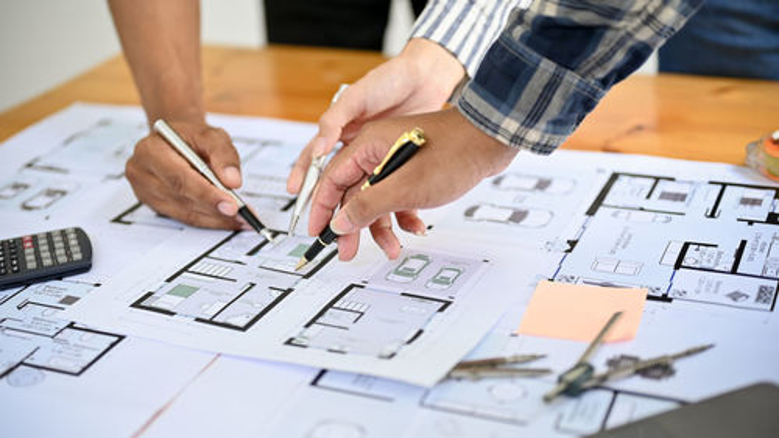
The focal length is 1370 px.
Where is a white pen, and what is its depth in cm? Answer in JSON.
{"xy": [310, 176], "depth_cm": 103.0}
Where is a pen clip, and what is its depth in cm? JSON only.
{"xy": [402, 141], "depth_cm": 89.6}
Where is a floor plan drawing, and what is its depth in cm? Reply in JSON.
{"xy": [304, 301], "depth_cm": 92.0}
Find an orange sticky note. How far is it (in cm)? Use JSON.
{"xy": [581, 312], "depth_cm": 88.4}
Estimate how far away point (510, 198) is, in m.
1.06
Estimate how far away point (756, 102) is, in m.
1.22
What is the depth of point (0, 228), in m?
1.08
